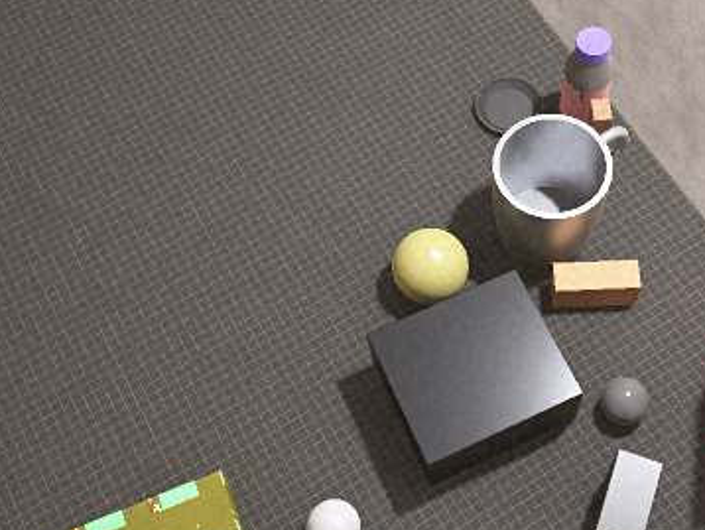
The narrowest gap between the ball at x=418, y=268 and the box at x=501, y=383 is 0.6 inches.
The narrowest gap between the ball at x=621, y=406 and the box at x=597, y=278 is 2.9 inches.
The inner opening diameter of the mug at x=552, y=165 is 3.5 inches.
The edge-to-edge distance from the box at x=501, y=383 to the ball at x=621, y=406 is 0.8 inches.
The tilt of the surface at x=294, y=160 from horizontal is 0 deg.
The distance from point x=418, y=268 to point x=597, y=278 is 6.1 inches.
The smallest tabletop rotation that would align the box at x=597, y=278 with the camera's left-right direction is 0 deg.
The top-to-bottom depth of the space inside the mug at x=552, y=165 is 4.3 inches.
